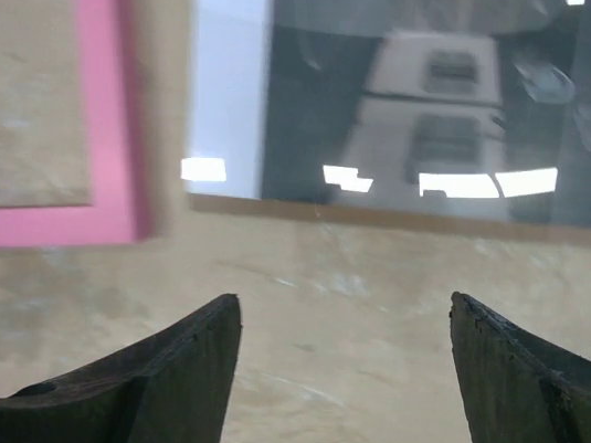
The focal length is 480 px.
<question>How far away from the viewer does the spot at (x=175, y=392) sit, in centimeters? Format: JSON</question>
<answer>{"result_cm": 9.5}</answer>
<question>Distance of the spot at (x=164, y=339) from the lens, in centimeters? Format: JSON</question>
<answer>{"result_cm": 10.5}</answer>
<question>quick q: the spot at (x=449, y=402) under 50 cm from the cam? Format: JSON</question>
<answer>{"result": true}</answer>
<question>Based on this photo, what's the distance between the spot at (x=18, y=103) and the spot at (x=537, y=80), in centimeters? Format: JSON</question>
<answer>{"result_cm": 26.8}</answer>
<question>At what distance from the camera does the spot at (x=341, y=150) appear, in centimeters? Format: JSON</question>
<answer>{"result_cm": 24.0}</answer>
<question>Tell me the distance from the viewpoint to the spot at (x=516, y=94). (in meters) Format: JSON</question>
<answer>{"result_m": 0.221}</answer>
